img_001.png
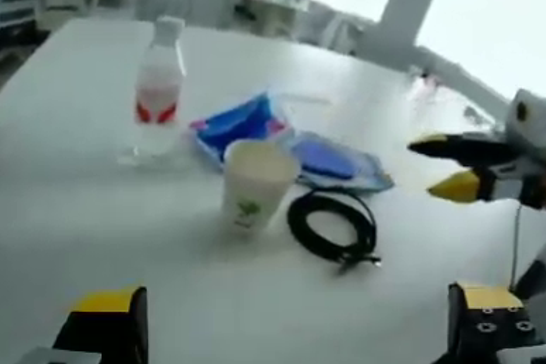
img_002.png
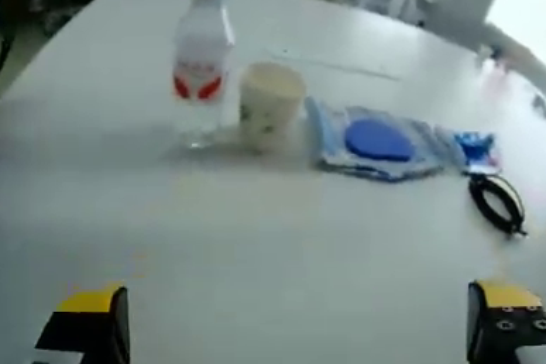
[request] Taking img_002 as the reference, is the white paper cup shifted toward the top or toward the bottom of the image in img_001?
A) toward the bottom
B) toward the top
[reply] A
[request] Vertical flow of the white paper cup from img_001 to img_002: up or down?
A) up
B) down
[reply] A
